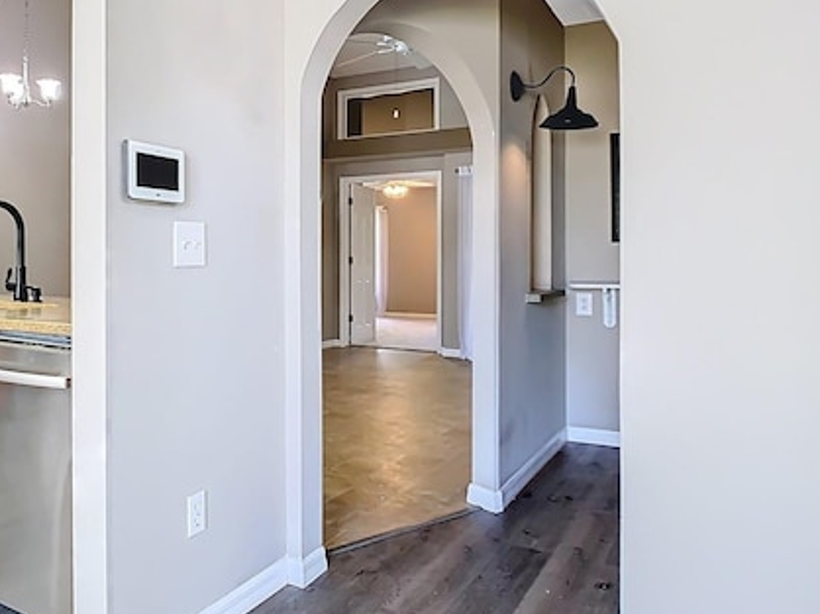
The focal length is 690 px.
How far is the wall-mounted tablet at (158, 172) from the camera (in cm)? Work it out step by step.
Edges: (155, 144), (155, 203)
True size ~ 15.5 cm
Apparent size = 203 - 144 = 59 px
Depth = focal length * true size / apparent size = 690 * 15.5 / 59 = 181.3 cm
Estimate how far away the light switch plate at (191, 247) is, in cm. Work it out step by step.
Edges: (189, 221), (189, 268)
True size ~ 13.5 cm
Apparent size = 268 - 221 = 47 px
Depth = focal length * true size / apparent size = 690 * 13.5 / 47 = 198.2 cm
